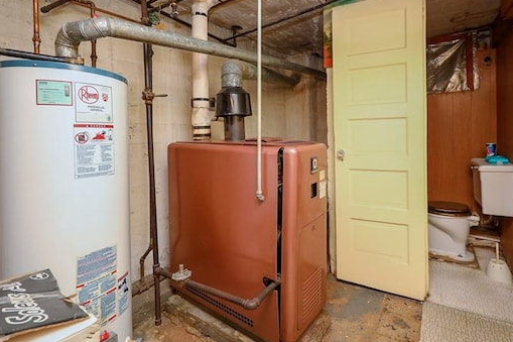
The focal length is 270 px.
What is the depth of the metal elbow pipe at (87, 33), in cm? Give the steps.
Edge pixels: (54, 42), (110, 33)
True size ≈ 25.7 cm
Size in the image = √((110 - 54)² + (42 - 33)²) = 57 px
Distance from the camera = focal length × true size / size in the image = 270 × 25.7 / 57 = 121.7 cm
